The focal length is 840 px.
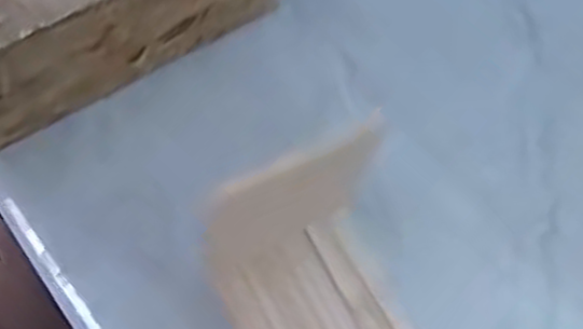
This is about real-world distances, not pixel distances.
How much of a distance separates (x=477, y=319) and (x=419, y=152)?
0.328 feet

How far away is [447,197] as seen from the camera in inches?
18.99

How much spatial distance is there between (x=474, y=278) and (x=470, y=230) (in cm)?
2.8

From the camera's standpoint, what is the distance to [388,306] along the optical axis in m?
0.46

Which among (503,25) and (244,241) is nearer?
(244,241)

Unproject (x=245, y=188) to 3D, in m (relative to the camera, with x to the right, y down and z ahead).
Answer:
(-0.020, 0.010, 0.367)

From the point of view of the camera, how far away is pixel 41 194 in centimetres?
50.2

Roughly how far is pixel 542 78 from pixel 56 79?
288 millimetres

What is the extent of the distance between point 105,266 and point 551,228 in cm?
26.2

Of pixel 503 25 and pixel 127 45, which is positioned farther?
pixel 503 25

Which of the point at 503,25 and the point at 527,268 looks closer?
the point at 527,268

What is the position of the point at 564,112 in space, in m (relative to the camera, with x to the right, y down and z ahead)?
(0.164, -0.031, 0.504)

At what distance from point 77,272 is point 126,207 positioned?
4.8cm

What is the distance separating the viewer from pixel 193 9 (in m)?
0.47

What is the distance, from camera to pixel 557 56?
0.52m

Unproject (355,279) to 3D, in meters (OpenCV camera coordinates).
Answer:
(0.035, 0.064, 0.460)

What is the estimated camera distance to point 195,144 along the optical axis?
499 mm

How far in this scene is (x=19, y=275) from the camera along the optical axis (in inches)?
43.22

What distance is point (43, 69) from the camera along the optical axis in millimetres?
450

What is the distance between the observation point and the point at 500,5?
52.8 cm

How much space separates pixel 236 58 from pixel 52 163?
0.423 ft
